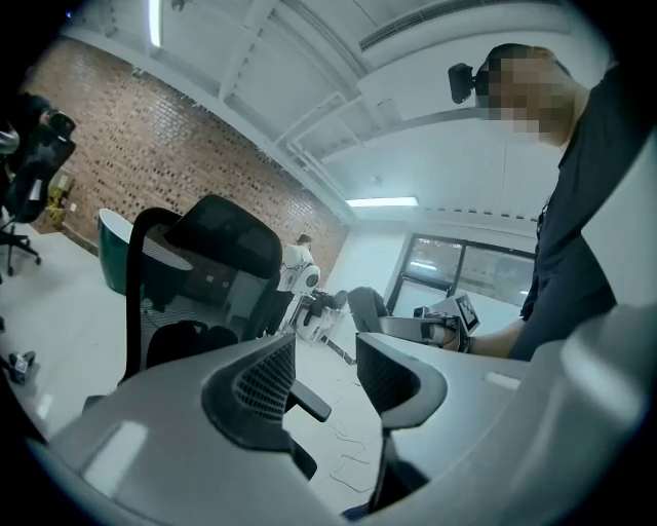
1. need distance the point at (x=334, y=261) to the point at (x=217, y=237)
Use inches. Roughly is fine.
I get 126 in.
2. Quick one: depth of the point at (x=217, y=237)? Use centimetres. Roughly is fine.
The depth is 39 cm.
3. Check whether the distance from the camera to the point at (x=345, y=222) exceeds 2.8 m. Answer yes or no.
Yes.
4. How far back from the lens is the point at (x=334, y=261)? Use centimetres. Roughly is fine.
357 cm from the camera.
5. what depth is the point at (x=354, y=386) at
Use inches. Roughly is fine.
Depth: 70 in.
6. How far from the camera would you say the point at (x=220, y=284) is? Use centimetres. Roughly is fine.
About 45 cm.
